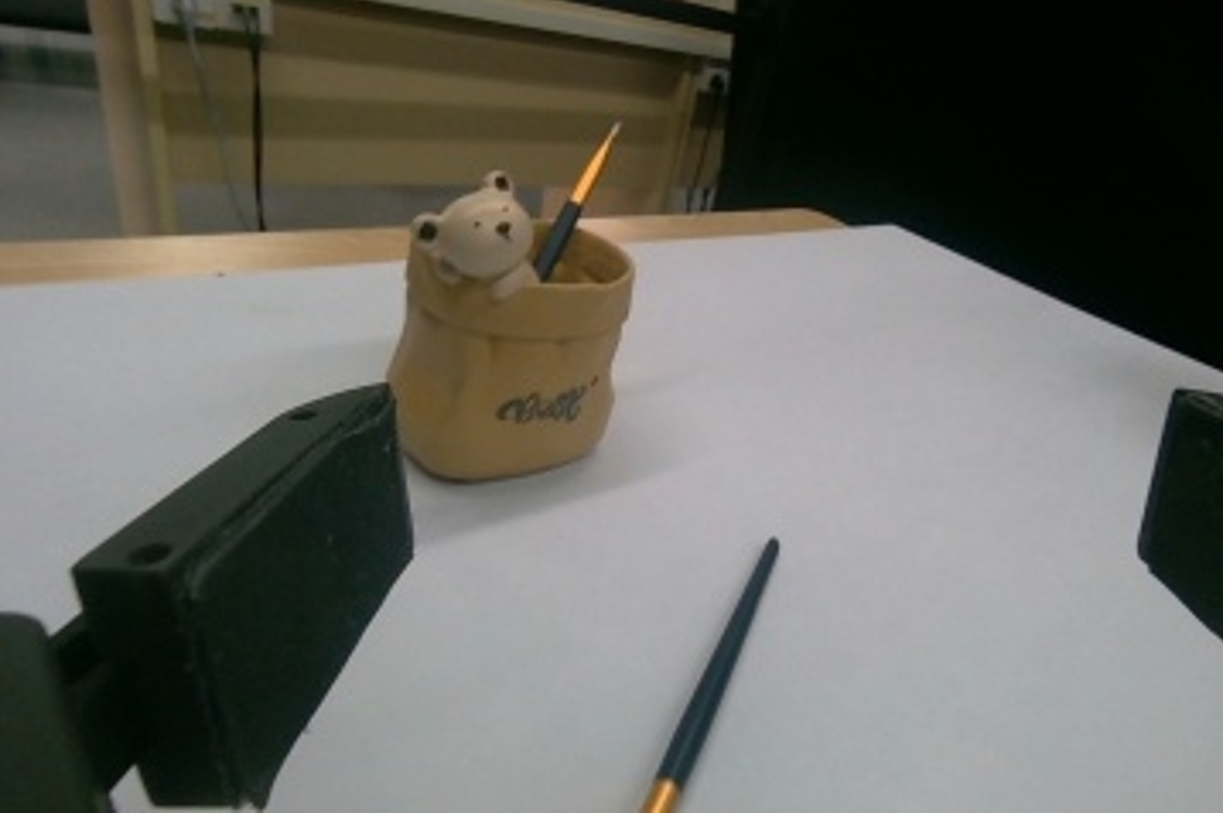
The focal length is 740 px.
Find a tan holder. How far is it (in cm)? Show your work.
Position in the image: (497, 377)
Edge pixels: (390, 369), (617, 345)
Apparent span = sqrt((617 - 390)^2 + (369 - 345)^2) = 228 px
Physical span ≈ 8.0 cm
Depth = focal length * physical span / apparent span = 740 * 8.0 / 228 = 26.0 cm
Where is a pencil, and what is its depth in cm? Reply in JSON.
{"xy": [698, 715], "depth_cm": 19.7}
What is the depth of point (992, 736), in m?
0.221
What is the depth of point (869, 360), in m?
0.446
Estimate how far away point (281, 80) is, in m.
1.353
